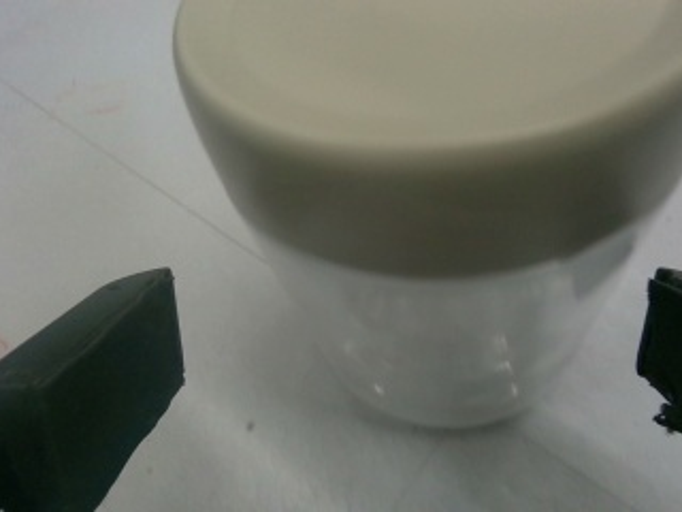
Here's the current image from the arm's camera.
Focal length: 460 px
Prompt: What's the camera's distance to the point at x=614, y=385?
Response: 134 millimetres

Prompt: What's the camera's distance to the point at x=263, y=489?
Response: 138 millimetres

Prompt: What's the camera's distance to the point at x=634, y=429?
Response: 127 millimetres

Prompt: What's the camera's distance to the point at x=180, y=161?
Response: 228 millimetres

Prompt: What's the camera's distance to the point at x=220, y=408?
Response: 155 millimetres

Prompt: What's the camera's distance to the point at x=591, y=293?
Response: 151 millimetres

Prompt: How far is the point at x=154, y=410 from where the picture was taken?
Response: 81 millimetres

